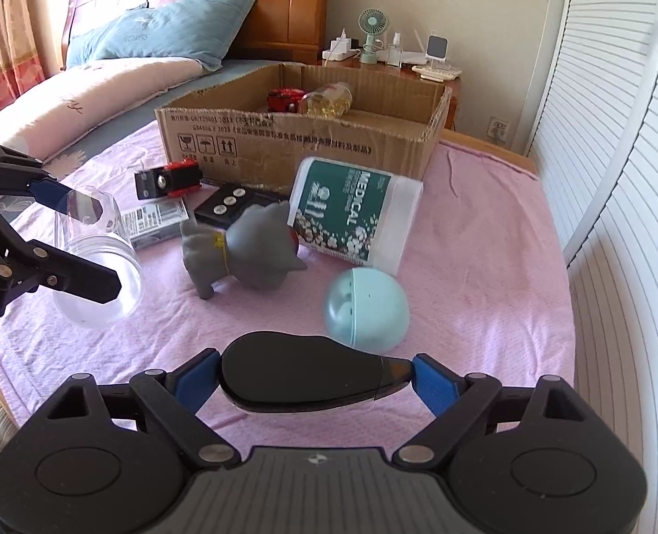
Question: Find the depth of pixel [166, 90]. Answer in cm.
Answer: 82.0 cm

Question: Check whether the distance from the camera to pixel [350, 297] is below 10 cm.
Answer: no

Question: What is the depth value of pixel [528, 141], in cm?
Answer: 112.3 cm

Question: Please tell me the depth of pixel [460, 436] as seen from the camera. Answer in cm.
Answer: 5.9 cm

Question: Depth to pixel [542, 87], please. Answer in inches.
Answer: 37.9 in

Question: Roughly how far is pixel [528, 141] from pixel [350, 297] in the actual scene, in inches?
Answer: 52.1 in

